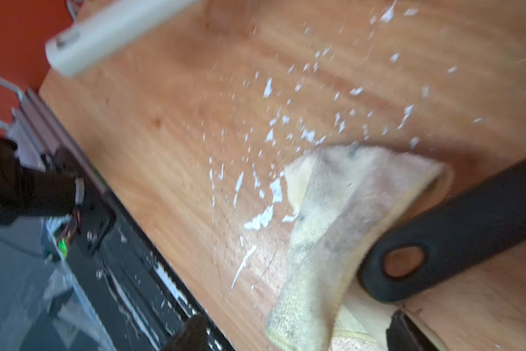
Query: Where's the white pan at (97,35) relative to you, gripper frame, all three ways? (in cm)
Result: 18.9 cm to the left, 9.2 cm up and 20.6 cm forward from the fingertips.
Query: Under 6 cm from my fingertips to the cloth at (336,180)? Write 1 for yes and 0 for no.
Result: 0
